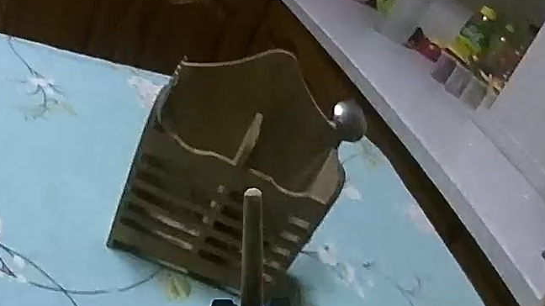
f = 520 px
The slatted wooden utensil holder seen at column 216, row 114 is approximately 14.5 centimeters in width.
